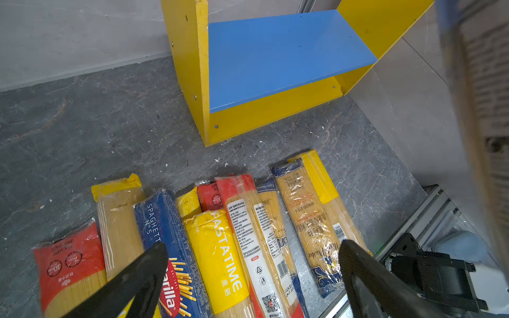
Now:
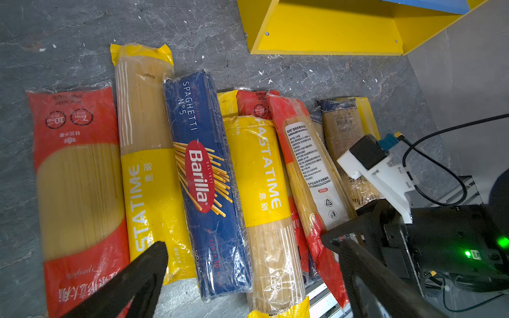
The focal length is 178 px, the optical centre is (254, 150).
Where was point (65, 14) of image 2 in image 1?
[57, 172]
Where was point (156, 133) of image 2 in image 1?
[132, 252]
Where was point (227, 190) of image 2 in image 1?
[191, 290]
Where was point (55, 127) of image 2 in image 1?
[54, 274]
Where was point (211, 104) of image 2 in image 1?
[170, 218]
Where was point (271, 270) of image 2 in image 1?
out of view
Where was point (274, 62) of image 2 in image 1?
[227, 146]
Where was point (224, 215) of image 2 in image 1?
[190, 315]
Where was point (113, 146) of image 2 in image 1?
[100, 273]
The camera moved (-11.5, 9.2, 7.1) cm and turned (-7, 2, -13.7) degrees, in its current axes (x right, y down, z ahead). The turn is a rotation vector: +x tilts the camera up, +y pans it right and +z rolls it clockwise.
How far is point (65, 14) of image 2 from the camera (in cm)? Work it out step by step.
In image 1: (57, 172)
Lens distortion: small, but non-square pixels can throw off triangulation
Depth ≈ 26.4 cm
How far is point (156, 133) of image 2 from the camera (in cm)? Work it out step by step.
In image 1: (132, 252)
Lens distortion: small, but non-square pixels can throw off triangulation
Depth ≈ 23.8 cm
